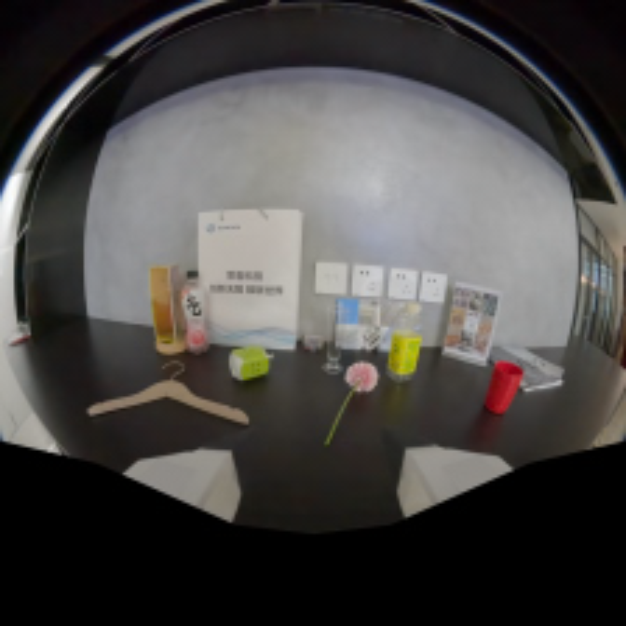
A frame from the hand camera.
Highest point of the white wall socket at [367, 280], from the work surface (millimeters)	221
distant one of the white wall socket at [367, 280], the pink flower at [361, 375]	white wall socket
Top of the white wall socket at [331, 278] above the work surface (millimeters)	225
